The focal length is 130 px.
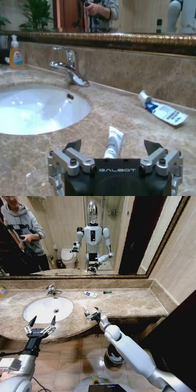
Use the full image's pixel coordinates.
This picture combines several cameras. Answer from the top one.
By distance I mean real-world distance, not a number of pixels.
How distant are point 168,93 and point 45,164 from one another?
430 mm

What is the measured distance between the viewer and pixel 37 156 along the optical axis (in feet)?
0.798

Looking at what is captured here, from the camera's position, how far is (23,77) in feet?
2.376

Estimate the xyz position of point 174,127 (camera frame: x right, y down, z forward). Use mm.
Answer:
(201, 58, 332)

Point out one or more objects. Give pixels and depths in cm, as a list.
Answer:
- blue-and-white tube (162, 111): 37.6 cm

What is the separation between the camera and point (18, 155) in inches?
9.67

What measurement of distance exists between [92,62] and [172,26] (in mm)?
934

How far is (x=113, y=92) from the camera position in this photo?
0.554 metres

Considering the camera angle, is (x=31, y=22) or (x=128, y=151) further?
(x=31, y=22)

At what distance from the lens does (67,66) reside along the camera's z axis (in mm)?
594

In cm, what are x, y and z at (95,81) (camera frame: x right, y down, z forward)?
(-1.1, -6.0, 66.1)

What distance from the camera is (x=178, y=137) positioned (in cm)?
29.6

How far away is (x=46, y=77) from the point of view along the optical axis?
742 mm

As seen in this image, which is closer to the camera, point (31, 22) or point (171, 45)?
point (171, 45)

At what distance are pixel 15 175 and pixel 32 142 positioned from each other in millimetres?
72

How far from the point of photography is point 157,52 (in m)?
0.470

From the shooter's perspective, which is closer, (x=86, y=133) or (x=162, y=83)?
(x=86, y=133)

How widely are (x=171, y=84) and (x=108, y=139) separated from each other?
31.0 centimetres
